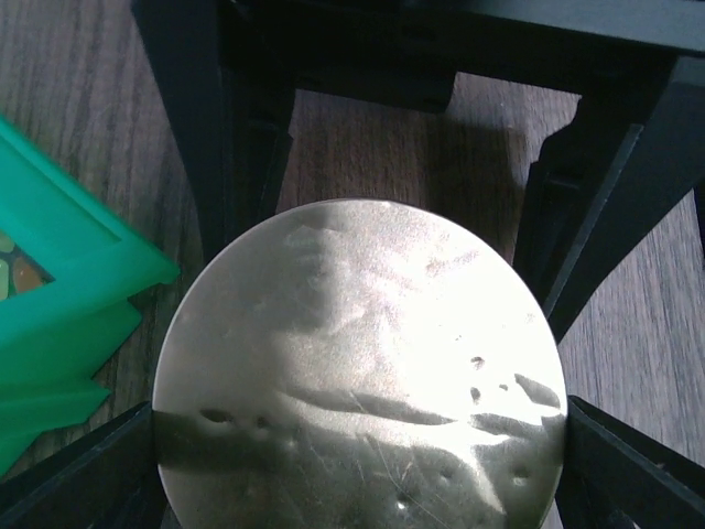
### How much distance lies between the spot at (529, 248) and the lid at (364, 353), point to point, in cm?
They're about 6.6cm apart.

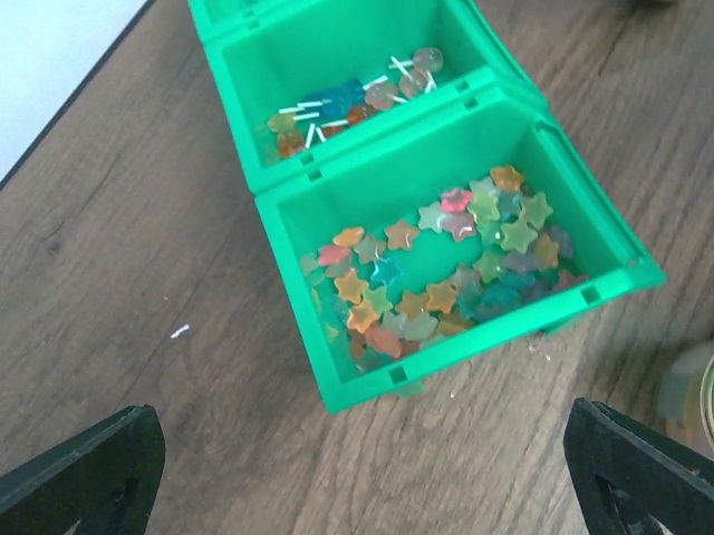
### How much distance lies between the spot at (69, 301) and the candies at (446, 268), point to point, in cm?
They're about 28.5cm apart.

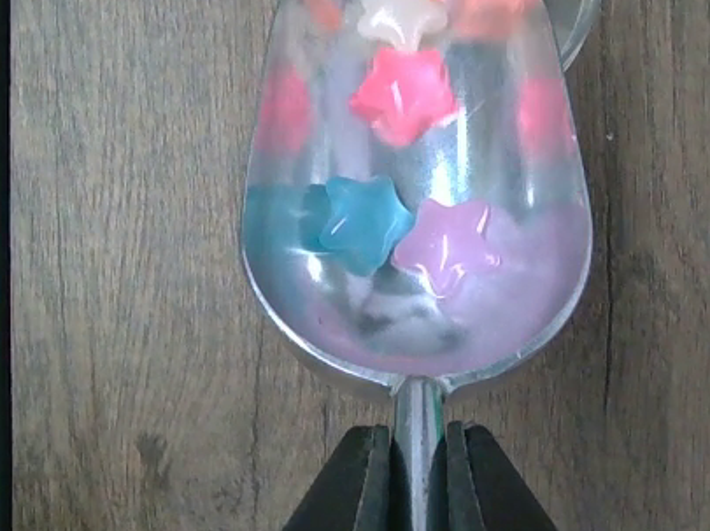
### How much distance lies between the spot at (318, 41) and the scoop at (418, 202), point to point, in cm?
They're about 3.6cm apart.

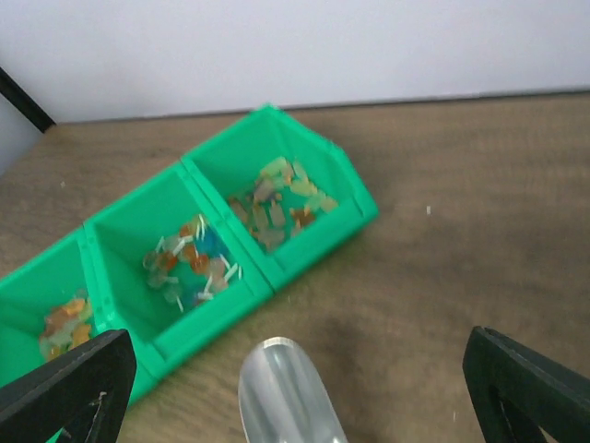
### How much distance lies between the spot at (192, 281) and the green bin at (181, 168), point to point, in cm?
They're about 12.1cm apart.

